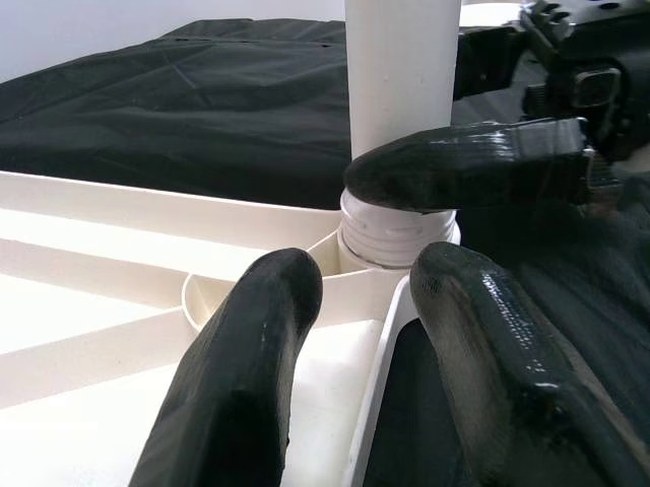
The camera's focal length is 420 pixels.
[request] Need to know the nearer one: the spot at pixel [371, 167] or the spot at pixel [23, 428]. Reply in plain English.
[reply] The spot at pixel [371, 167].
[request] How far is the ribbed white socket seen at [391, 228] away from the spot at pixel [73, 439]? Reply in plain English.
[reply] It's about 137 millimeters.
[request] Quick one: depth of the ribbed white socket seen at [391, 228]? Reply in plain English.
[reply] Approximately 151 millimeters.
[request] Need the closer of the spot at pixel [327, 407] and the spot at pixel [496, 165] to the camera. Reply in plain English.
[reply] The spot at pixel [496, 165].
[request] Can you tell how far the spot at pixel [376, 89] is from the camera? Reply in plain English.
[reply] Approximately 125 millimeters.
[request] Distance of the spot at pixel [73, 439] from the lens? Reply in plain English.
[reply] It's roughly 146 millimeters from the lens.
